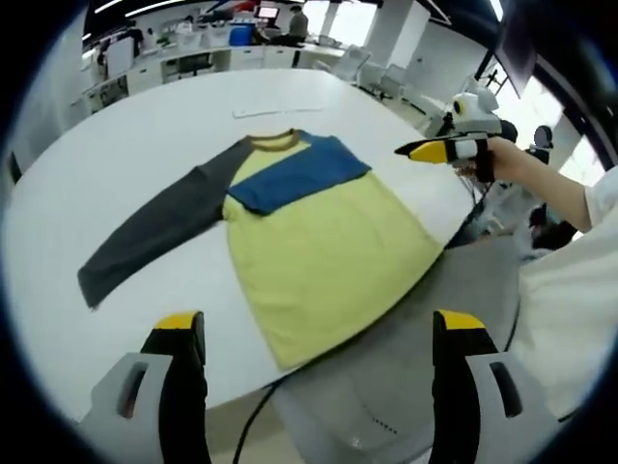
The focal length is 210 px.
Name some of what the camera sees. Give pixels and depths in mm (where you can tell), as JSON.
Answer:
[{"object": "white desk", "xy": [145, 135]}, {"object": "garment", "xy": [319, 246], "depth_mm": 314}]

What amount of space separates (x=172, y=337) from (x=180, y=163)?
0.400m

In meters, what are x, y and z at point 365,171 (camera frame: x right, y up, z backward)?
(0.109, 0.126, -0.444)

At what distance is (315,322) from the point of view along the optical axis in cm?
24.7

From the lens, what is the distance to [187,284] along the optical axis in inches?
9.01

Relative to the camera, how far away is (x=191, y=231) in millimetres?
272

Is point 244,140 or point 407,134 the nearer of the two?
point 244,140

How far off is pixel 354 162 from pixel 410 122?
360.7 cm

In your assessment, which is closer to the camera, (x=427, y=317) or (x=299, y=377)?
(x=299, y=377)

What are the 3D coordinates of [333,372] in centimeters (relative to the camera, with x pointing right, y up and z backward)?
(2.1, -19.1, -21.9)

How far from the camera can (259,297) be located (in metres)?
0.247

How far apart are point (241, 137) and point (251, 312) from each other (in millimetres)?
389

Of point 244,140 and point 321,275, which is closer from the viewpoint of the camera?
point 321,275

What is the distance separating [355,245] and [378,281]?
2.80 inches

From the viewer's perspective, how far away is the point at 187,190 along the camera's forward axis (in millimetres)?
309

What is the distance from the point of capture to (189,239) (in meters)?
0.266

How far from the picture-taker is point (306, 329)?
0.238 m

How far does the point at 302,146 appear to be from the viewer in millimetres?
453
